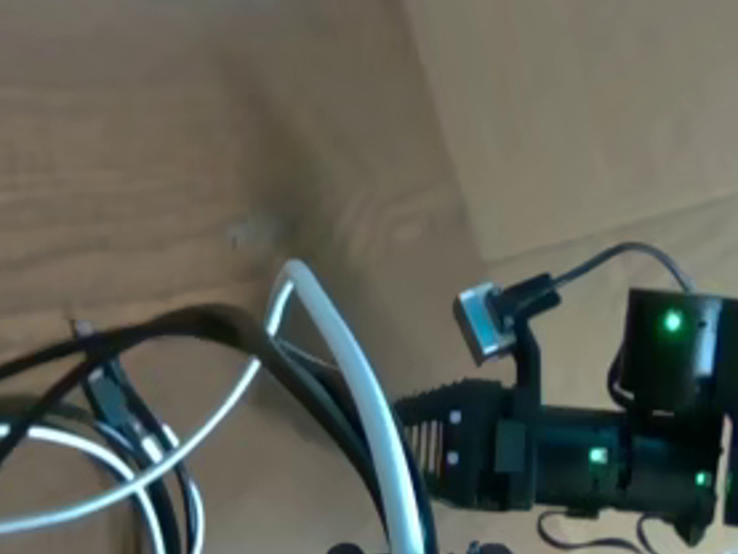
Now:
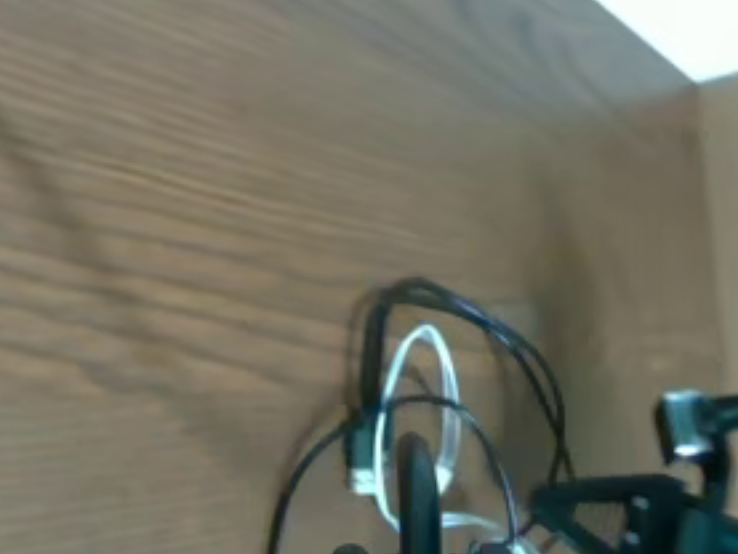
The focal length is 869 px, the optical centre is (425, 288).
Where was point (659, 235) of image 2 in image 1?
[378, 99]
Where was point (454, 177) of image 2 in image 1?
[143, 90]
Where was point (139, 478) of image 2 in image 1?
out of view
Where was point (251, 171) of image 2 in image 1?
out of view
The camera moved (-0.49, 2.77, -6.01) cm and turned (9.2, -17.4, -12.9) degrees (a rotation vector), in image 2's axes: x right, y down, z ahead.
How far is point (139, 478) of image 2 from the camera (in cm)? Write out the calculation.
In image 1: out of view, so can't triangulate
Depth by eye ~ 33.7 cm
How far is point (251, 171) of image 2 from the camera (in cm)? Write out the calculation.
In image 1: out of view, so can't triangulate
Depth by eye ~ 40.9 cm
